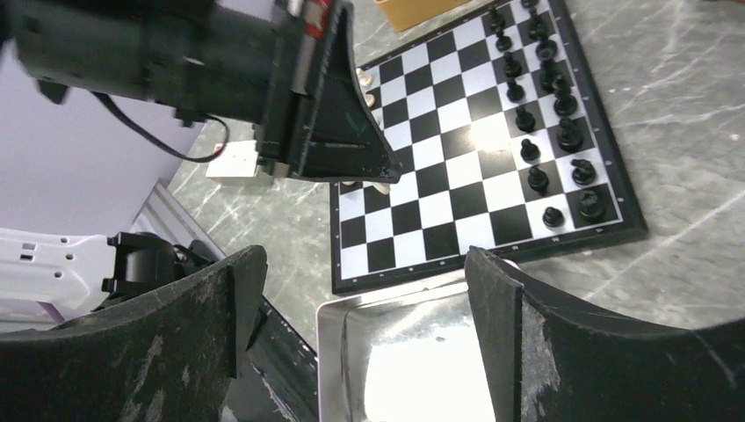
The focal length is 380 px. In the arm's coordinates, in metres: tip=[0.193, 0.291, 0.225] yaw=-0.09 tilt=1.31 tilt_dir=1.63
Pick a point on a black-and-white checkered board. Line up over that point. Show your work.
Black-and-white checkered board: at (461, 204)
Spot straight below the gripper: (502, 317)
Offset right in the image ≈ -0.021 m
Offset up in the image ≈ 0.101 m
Image right, in the arm's axes = (cos(yaw), sin(yaw)) = (cos(-0.09), sin(-0.09)) = (0.996, -0.090)
Image up, in the arm's axes = (-sin(yaw), cos(yaw)) = (0.090, 0.996)
Move = offset right × image right + offset up × image up = -0.021 × (0.996, -0.090) + 0.101 × (0.090, 0.996) = (-0.012, 0.102) m
New position = tip + move = (0.193, 0.291) + (-0.012, 0.102) = (0.181, 0.393) m
Distance to move = √((-0.012)² + 0.102²) = 0.103 m
Lined up before moving (within 0.02 m)? 0.103 ≥ 0.02, so no
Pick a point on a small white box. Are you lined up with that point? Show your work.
Small white box: at (234, 170)
Spot straight below the gripper: (502, 317)
Offset right in the image ≈ -0.328 m
Offset up in the image ≈ 0.210 m
Image right, in the arm's axes = (cos(yaw), sin(yaw)) = (cos(-0.09), sin(-0.09)) = (0.996, -0.090)
Image up, in the arm's axes = (-sin(yaw), cos(yaw)) = (0.090, 0.996)
Move = offset right × image right + offset up × image up = -0.328 × (0.996, -0.090) + 0.210 × (0.090, 0.996) = (-0.308, 0.239) m
New position = tip + move = (0.193, 0.291) + (-0.308, 0.239) = (-0.115, 0.530) m
Distance to move = √((-0.308)² + 0.239²) = 0.390 m
Lined up (within 0.02 m)? 0.390 ≥ 0.02, so no
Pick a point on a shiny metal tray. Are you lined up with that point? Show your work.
Shiny metal tray: at (399, 353)
Spot straight below the gripper: (502, 317)
Offset right in the image ≈ -0.098 m
Offset up in the image ≈ -0.027 m
Image right, in the arm's axes = (cos(yaw), sin(yaw)) = (cos(-0.09), sin(-0.09)) = (0.996, -0.090)
Image up, in the arm's axes = (-sin(yaw), cos(yaw)) = (0.090, 0.996)
Move = offset right × image right + offset up × image up = -0.098 × (0.996, -0.090) + (-0.027) × (0.090, 0.996) = (-0.100, -0.018) m
New position = tip + move = (0.193, 0.291) + (-0.100, -0.018) = (0.093, 0.273) m
Distance to move = √((-0.100)² + (-0.018)²) = 0.102 m
Lined up (within 0.02 m)? 0.102 ≥ 0.02, so no
